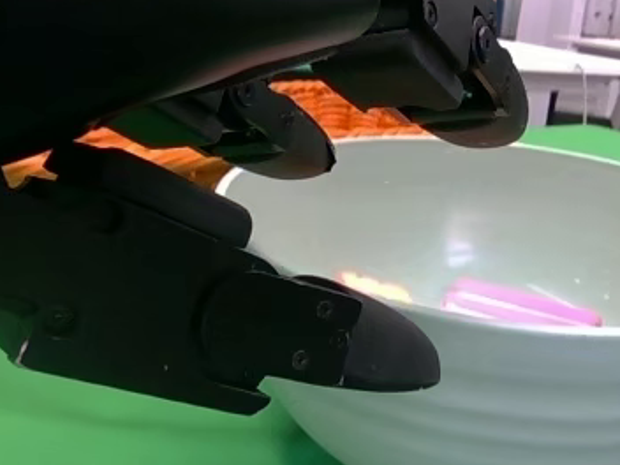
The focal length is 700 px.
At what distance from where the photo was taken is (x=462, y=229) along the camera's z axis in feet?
1.082

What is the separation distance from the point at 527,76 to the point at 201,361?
3.990ft

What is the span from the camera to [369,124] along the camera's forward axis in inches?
21.40

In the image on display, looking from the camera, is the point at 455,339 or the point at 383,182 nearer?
the point at 455,339

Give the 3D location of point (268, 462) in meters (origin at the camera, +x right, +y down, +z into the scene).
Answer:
(-0.014, 0.082, 0.253)

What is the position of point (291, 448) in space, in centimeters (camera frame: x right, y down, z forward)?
(-0.6, 7.9, 25.9)

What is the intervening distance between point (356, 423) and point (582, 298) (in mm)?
158

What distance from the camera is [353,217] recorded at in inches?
12.61

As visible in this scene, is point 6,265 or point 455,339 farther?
point 455,339

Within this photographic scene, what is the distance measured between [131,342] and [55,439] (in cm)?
17.8

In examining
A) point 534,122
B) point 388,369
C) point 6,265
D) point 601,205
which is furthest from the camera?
point 534,122

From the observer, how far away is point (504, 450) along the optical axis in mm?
165

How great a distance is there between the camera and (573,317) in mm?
281

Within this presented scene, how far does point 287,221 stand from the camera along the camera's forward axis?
0.306 metres

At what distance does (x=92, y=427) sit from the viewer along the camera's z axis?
273mm

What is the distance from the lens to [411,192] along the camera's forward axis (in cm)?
32.7

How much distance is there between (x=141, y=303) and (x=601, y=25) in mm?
6167

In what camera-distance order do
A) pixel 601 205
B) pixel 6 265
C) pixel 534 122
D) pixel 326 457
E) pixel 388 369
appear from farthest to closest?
pixel 534 122 → pixel 601 205 → pixel 326 457 → pixel 388 369 → pixel 6 265

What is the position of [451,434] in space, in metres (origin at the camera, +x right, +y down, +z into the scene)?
(0.035, 0.050, 0.170)

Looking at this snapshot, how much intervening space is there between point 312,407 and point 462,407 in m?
0.053

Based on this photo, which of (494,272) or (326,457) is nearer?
(326,457)

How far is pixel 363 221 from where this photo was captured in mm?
321
